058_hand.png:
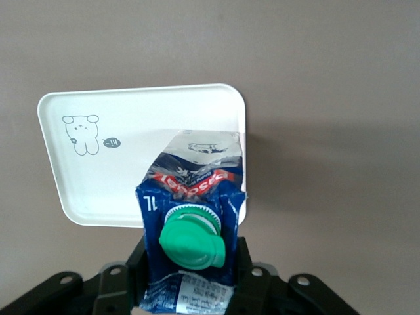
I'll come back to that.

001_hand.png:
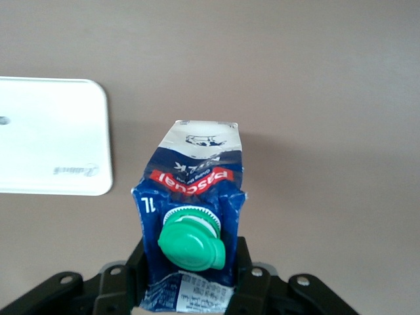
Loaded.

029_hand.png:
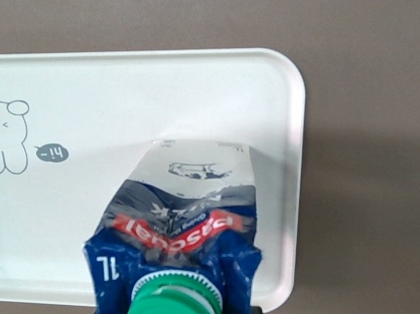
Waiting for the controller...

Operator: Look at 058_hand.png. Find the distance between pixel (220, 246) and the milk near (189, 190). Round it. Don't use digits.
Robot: three centimetres
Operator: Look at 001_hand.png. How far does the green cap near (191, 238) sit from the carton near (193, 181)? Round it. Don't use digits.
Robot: three centimetres
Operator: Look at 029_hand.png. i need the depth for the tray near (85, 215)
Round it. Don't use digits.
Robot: thirty-three centimetres
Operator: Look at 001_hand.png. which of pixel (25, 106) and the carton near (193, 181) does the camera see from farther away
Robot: pixel (25, 106)
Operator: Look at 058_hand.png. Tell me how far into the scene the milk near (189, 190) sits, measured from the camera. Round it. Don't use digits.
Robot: thirteen centimetres
